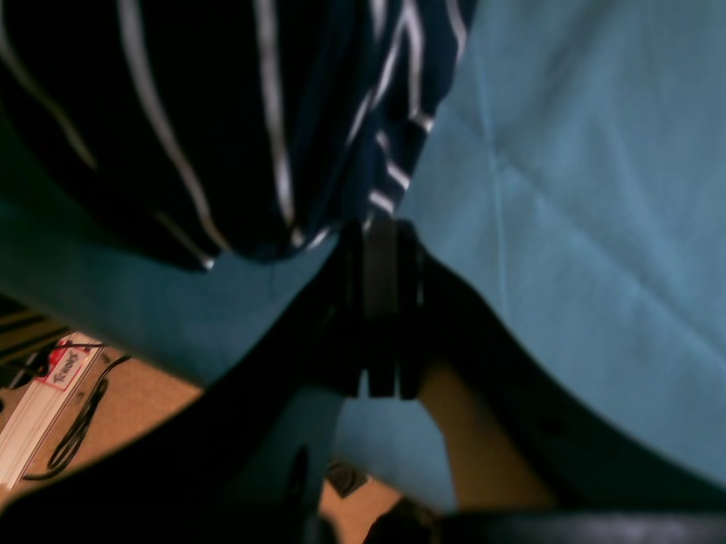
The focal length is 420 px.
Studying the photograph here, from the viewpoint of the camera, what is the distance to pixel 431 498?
0.687ft

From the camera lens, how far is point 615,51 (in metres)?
0.23

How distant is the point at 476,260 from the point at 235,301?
0.390 feet

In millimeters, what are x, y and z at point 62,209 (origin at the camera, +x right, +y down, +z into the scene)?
(-114, -24, 164)

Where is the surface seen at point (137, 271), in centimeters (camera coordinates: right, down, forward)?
(-8.9, 0.0, 17.1)

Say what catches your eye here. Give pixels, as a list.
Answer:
- t-shirt (169, 112)

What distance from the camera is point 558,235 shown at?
22.6 cm

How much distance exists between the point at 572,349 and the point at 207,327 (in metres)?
0.19

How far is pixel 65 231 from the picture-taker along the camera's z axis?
0.17 metres

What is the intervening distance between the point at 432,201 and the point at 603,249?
112mm

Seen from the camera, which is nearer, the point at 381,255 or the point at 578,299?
the point at 381,255

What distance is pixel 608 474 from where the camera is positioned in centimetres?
4.7

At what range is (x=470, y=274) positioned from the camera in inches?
8.31

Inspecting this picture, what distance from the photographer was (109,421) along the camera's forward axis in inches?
32.67

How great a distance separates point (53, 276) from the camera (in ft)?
0.54

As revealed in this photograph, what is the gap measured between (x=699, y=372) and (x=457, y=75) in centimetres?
24.5

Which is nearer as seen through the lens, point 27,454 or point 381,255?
point 381,255

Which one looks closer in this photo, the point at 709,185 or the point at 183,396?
the point at 709,185
